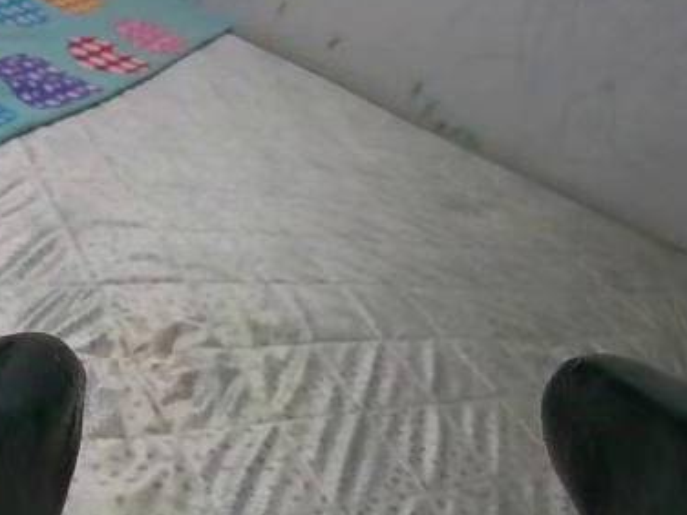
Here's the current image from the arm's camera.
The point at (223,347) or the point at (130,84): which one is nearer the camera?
The point at (223,347)
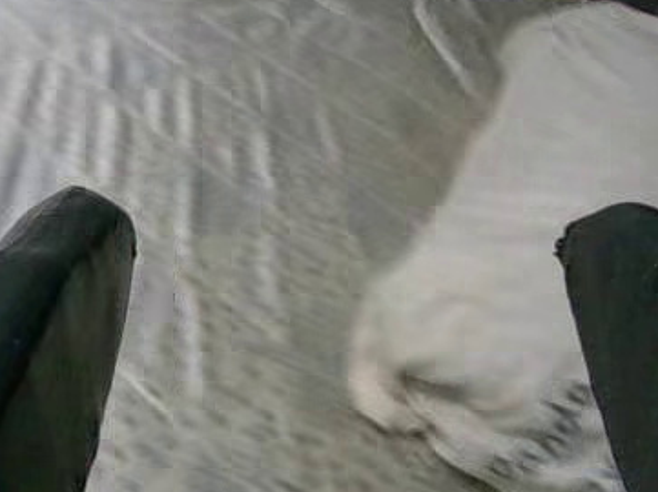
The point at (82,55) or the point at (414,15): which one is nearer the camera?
The point at (82,55)
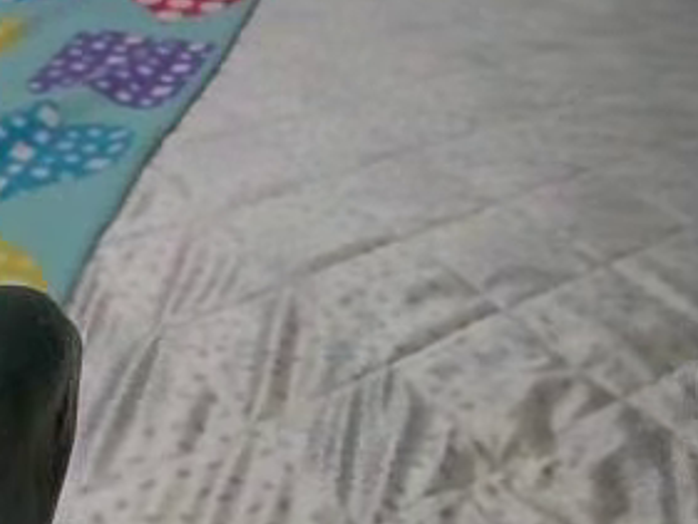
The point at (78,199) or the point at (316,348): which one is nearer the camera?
The point at (316,348)
